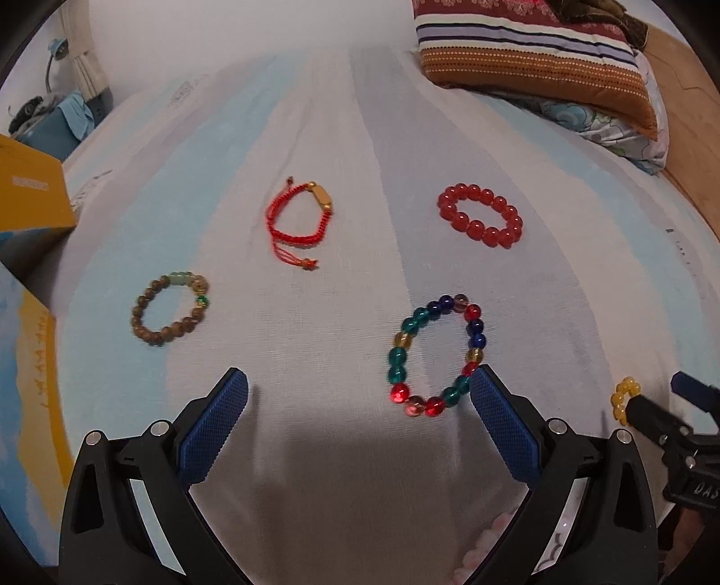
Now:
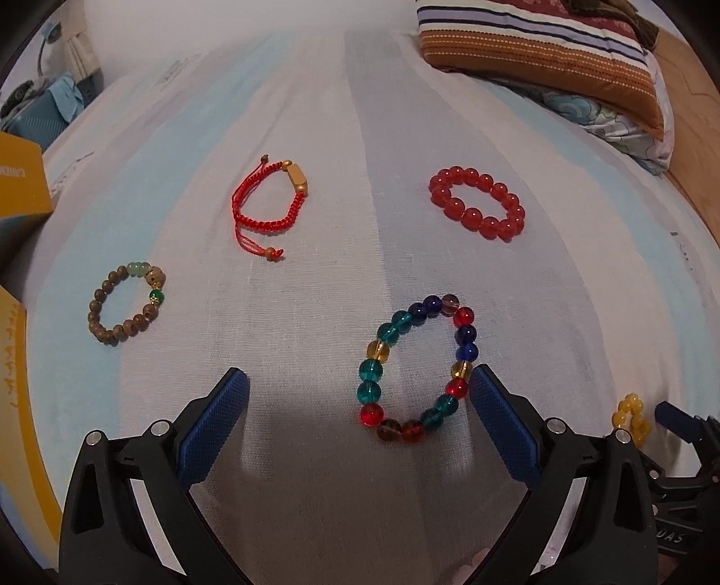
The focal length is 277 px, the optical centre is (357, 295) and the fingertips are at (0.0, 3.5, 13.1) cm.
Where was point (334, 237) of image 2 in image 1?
[360, 249]
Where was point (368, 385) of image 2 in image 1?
[396, 369]
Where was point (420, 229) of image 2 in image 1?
[432, 241]
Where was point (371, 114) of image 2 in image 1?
[382, 135]
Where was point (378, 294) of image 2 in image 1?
[400, 295]
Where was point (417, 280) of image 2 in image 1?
[432, 283]
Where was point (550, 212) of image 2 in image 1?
[546, 220]
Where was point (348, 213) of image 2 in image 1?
[370, 229]
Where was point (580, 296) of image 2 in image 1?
[575, 293]
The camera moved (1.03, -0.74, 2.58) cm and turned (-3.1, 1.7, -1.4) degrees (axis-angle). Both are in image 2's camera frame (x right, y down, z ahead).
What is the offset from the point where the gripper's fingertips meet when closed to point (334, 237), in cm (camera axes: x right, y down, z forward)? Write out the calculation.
Match in image 1: (360, 249)
Lens distortion: small
Without the rotation = (360, 249) rotated by (3.1, -1.7, 1.4) degrees = (353, 233)
Disparity in x = 353 - 334 = 19 px
Pixels from centre = 353 - 357 = -4 px
Depth = (focal length · move right - pixels from centre · move ahead) / disparity = (277 · 1.03 - (-4) · 2.58) / 19 = (285.31 - (-10.32)) / 19 = 295.63 / 19 = 15.6 cm
Right of the camera = (x - centre x) · depth / focal length = (334 - 357) · 15.6 / 277 = -1.3 cm
Down from the camera = (y - centre y) · depth / focal length = (237 - 295) · 15.6 / 277 = -3.3 cm
Offset = (right, down, depth) - fingertips = (-1.3, -3.3, 15.6) - (0.0, 3.5, 13.1) = (-1.3, -6.8, 2.5) cm
Between the fingers? no
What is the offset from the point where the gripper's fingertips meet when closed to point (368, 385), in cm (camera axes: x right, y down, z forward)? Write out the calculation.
Match in image 1: (396, 369)
Lens distortion: small
Without the rotation = (396, 369) rotated by (3.1, -1.7, 1.4) degrees = (386, 354)
Disparity in y = 354 - 385 = -31 px
Pixels from centre = 354 - 295 = 59 px
Depth = (focal length · move down - pixels from centre · move ahead) / disparity = (277 · (-0.74) - 59 · 2.58) / (-31) = (-204.98 - 152.22) / (-31) = -357.2 / (-31) = 11.5 cm
Right of the camera ≈ 0.5 cm
Down from the camera ≈ 3.9 cm
Offset = (right, down, depth) - fingertips = (0.5, 3.9, 11.5) - (0.0, 3.5, 13.1) = (0.5, 0.4, -1.6) cm
Between the fingers? yes
